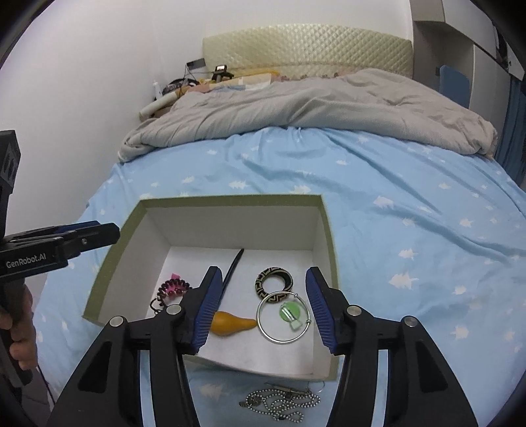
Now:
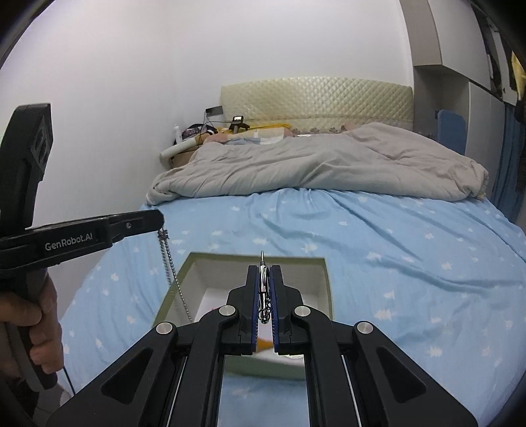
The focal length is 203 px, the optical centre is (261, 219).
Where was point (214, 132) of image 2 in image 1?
[196, 84]
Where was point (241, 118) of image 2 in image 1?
[224, 67]
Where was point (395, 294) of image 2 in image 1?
[414, 254]
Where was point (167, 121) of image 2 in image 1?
[146, 79]
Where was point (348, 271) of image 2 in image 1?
[352, 220]
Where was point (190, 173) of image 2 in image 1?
[164, 122]
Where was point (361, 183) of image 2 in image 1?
[361, 122]
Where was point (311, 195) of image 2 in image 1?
[302, 133]
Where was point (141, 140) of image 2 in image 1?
[118, 100]
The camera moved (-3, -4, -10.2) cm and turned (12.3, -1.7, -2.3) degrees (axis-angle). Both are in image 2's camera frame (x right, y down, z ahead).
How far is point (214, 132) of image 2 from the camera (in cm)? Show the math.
In image 1: (196, 84)
Lens distortion: too large to triangulate
Depth ≈ 164.3 cm
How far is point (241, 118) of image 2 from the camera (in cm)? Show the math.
In image 1: (224, 67)
Lens distortion: too large to triangulate
Depth ≈ 146.3 cm
